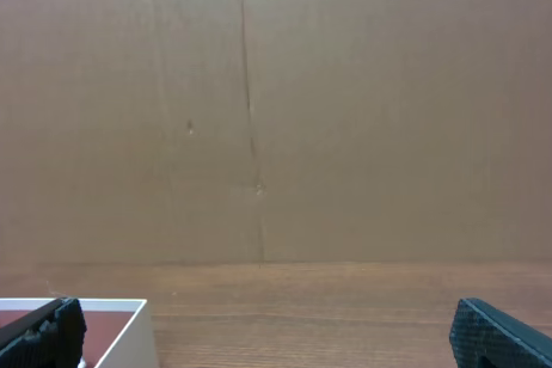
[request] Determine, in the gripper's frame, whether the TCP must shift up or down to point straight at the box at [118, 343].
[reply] down
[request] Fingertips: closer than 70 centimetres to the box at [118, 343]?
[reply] yes
